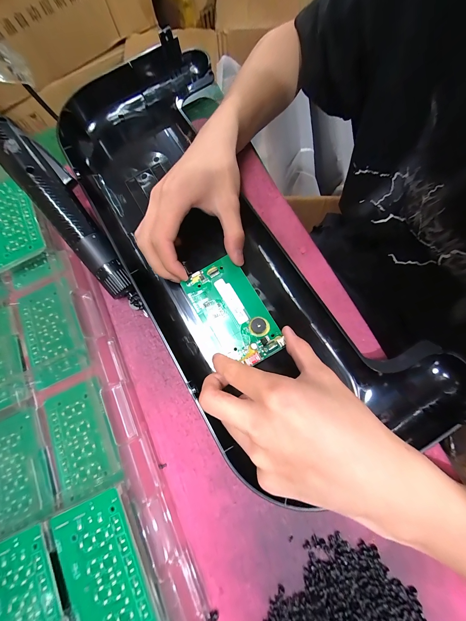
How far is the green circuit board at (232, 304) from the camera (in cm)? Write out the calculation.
Edge pixels: (200, 270), (259, 363)
Actual size ~ 10.4 cm
Size in pixels = sqrt((259 - 200)**2 + (363 - 270)**2) = 110 px
Focal length ~ 240 px
Distance from the camera = focal length * actual size / size in pixels = 240 * 10.4 / 110 = 22.7 cm
